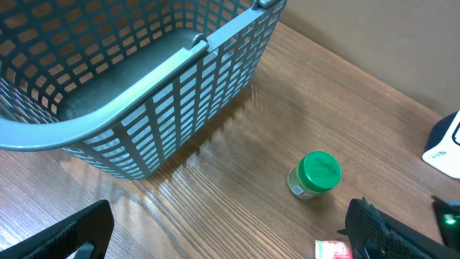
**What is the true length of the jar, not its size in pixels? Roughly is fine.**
4 inches

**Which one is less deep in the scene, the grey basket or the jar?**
The jar

